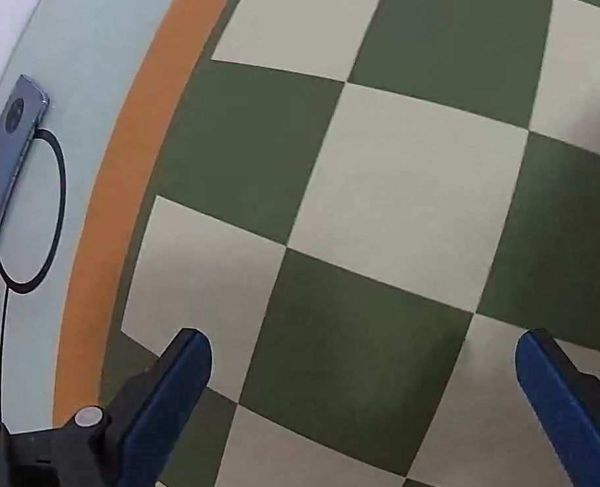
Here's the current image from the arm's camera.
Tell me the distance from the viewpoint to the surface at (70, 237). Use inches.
The depth is 9.3 inches.
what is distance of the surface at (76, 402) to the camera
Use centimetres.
Looks like 21.8 centimetres.
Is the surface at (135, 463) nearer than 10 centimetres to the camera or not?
yes
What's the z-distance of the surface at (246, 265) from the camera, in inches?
Roughly 7.1 inches.
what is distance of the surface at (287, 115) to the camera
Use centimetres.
Somewhere near 17.9 centimetres.
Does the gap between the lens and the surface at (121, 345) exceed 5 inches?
yes
